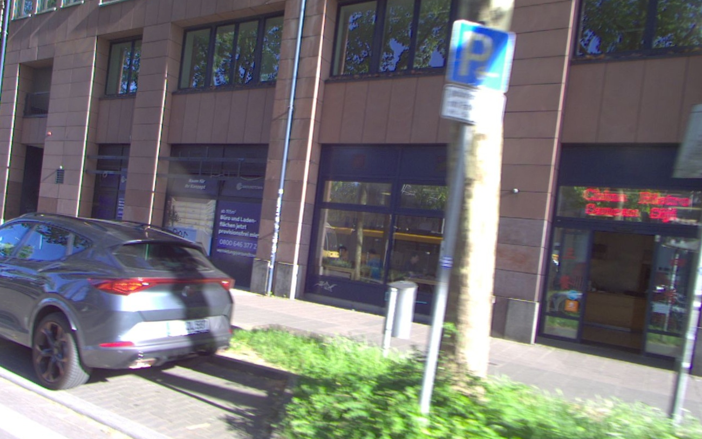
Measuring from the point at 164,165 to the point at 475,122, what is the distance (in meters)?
14.2

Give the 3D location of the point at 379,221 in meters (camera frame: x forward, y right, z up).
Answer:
(18.05, 0.93, -0.08)

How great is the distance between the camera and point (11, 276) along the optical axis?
4893mm

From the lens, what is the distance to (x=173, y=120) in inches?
643

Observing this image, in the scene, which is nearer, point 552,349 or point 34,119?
point 552,349

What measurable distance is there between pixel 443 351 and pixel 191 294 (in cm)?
235

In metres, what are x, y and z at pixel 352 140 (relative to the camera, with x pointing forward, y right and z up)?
(13.13, 0.02, 1.83)

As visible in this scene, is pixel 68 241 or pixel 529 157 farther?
pixel 529 157

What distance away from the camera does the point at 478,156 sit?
4.29m

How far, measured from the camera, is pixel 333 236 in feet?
51.0

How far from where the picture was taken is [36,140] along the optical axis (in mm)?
20008

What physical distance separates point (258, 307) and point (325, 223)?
4.79 metres

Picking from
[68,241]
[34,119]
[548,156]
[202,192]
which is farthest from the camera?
[34,119]

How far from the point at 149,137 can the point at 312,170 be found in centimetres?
603

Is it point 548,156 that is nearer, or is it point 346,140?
point 548,156

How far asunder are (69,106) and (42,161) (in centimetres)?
450

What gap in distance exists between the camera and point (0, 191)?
66.7 feet

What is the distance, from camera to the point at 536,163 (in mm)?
10688

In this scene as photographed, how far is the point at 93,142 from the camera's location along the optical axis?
18.1m

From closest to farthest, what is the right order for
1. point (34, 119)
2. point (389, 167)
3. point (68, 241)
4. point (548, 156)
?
1. point (68, 241)
2. point (548, 156)
3. point (389, 167)
4. point (34, 119)

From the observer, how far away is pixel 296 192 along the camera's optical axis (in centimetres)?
1329

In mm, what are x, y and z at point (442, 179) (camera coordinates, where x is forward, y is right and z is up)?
(12163, 2009, 847)

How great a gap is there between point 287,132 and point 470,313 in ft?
32.3
